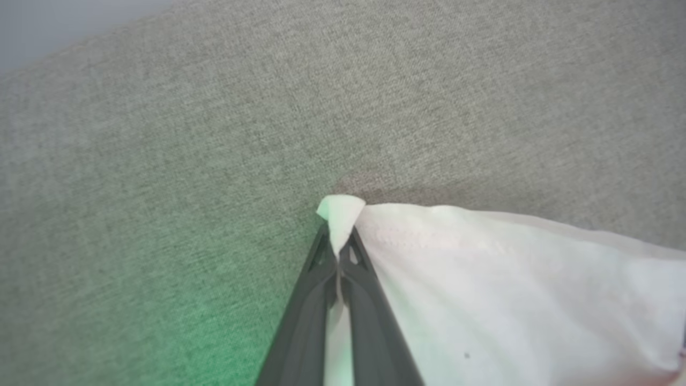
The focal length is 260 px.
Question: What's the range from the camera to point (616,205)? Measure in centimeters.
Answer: 12.5 centimeters

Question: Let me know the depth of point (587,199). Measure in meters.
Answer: 0.125 meters

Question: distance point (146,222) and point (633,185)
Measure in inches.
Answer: 9.2 inches

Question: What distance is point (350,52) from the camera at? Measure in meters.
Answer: 0.126 meters

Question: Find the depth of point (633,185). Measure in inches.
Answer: 5.0 inches

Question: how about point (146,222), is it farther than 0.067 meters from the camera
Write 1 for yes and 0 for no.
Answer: 1

